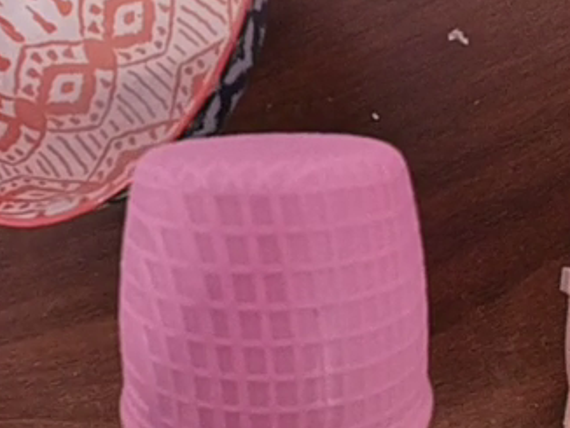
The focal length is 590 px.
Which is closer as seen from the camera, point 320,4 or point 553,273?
point 553,273

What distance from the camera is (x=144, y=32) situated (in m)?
0.178

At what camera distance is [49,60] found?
18.1cm

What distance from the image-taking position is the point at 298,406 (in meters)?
0.070

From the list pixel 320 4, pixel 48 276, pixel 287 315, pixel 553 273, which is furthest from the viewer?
pixel 48 276

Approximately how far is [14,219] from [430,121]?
10.8cm

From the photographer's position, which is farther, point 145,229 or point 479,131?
point 479,131

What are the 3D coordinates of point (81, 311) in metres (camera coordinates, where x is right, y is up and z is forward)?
(-0.066, -0.033, 0.186)

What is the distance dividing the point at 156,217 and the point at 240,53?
6.0cm

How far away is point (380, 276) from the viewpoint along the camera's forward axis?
72 mm

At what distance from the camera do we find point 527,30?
14.8cm

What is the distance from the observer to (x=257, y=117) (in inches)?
6.76

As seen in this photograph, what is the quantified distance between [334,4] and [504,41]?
0.168ft

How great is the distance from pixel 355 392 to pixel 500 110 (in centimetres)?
10.4

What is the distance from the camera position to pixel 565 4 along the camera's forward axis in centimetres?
14.5

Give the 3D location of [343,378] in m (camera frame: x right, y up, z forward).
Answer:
(0.007, -0.020, 0.070)

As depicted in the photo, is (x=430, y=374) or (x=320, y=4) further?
(x=320, y=4)

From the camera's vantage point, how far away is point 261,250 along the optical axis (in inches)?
2.61

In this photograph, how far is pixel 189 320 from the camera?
69 millimetres

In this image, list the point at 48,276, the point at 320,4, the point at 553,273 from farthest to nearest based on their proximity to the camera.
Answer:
the point at 48,276 → the point at 320,4 → the point at 553,273

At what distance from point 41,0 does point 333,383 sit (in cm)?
16.6

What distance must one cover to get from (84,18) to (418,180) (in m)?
0.120

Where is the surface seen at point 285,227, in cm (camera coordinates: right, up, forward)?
(0.0, -0.2, 6.6)
